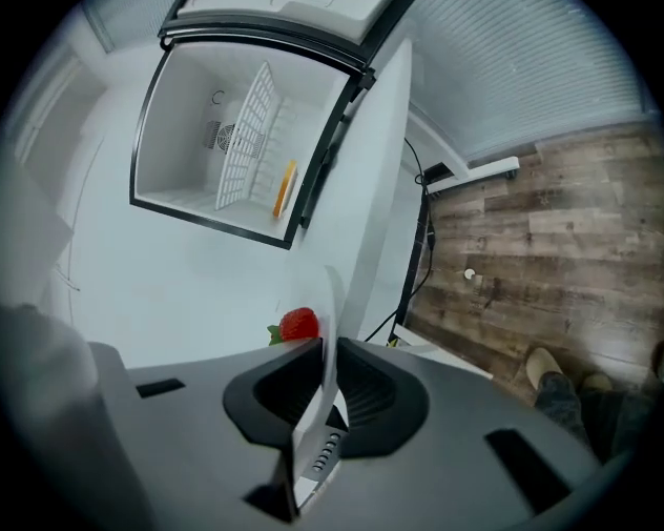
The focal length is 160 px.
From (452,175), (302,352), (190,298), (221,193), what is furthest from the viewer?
(452,175)

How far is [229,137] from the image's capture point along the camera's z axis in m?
0.34

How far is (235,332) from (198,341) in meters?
0.20

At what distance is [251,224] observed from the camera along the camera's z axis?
333mm

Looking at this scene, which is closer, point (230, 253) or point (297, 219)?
point (297, 219)

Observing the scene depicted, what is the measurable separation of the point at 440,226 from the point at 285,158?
2.945 feet

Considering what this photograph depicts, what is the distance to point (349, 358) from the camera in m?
0.09

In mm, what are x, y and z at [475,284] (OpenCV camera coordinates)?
(664, 91, 586)

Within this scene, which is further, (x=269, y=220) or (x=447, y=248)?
(x=447, y=248)

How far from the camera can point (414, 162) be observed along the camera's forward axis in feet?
2.78

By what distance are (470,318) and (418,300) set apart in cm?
32.3

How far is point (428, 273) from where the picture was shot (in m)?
0.85

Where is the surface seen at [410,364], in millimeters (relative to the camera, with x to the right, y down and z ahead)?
(39, 49, 67)

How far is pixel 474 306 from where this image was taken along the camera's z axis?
56.8cm

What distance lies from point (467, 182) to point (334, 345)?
1064mm

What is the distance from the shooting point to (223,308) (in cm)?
60.1

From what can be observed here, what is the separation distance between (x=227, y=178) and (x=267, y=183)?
0.540ft

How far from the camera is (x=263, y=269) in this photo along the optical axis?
25.16 inches

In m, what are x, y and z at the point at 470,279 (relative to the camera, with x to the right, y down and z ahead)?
(0.658, 0.069, 0.615)

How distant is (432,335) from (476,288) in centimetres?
33.4

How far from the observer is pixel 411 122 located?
0.46m

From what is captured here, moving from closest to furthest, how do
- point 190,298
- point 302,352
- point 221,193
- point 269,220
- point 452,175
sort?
point 302,352
point 221,193
point 269,220
point 190,298
point 452,175

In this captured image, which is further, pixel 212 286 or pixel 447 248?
pixel 447 248
